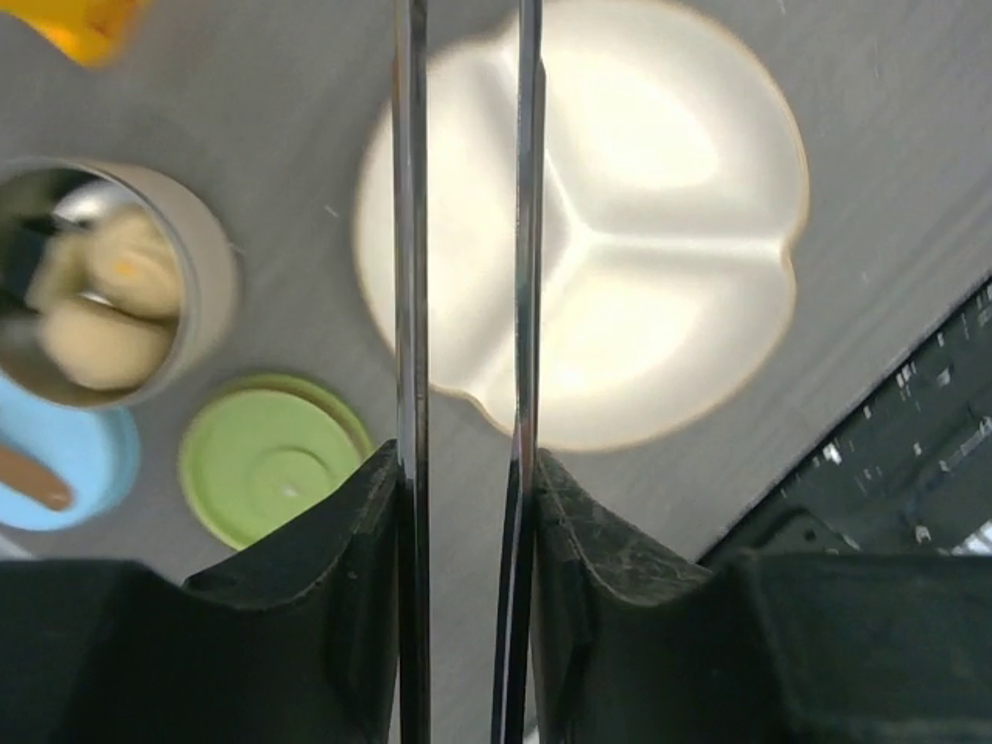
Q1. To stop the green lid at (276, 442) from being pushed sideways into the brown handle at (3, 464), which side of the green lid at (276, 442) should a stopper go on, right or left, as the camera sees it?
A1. left

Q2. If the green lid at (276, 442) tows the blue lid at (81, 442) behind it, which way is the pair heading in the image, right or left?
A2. right

